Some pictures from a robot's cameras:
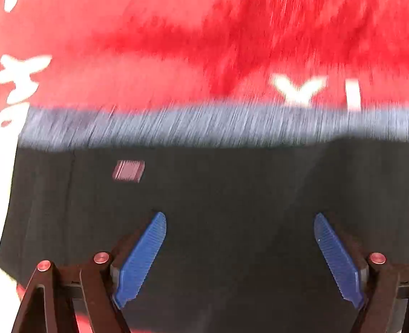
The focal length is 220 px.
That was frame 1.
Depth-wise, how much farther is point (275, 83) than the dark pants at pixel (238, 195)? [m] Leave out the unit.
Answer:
0.031
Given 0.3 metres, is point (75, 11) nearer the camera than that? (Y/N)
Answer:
Y
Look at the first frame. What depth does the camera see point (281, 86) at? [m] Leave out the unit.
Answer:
0.168
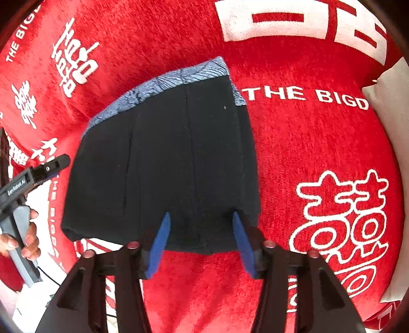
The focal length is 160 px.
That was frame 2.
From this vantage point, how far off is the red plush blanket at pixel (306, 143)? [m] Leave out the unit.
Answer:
0.155
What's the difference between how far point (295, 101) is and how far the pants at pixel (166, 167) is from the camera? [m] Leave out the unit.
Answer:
0.029
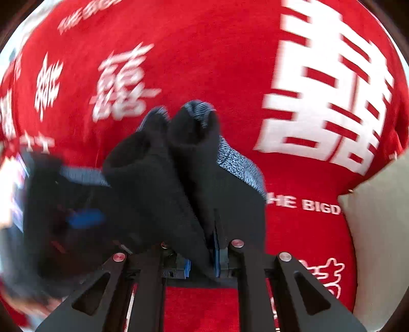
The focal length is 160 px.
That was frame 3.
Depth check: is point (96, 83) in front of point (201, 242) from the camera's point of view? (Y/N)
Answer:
N
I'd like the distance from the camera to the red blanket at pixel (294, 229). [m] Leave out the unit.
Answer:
0.234
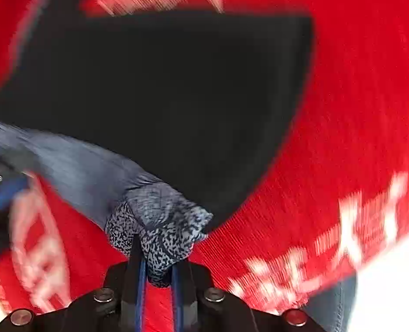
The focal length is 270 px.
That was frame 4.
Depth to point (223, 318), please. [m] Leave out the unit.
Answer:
0.071
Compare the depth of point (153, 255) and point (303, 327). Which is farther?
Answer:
point (153, 255)
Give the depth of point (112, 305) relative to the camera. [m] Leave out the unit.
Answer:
0.074
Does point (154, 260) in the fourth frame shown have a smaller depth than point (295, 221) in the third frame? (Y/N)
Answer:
Y
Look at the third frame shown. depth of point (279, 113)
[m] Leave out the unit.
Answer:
0.216
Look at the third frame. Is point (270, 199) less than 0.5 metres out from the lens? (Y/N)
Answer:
Y
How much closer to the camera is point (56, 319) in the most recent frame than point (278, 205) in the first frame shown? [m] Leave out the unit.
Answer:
0.068
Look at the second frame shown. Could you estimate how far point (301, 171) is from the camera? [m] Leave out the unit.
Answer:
0.150
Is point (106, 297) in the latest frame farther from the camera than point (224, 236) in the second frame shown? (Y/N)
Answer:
N
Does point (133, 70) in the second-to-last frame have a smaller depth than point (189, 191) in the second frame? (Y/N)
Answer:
N
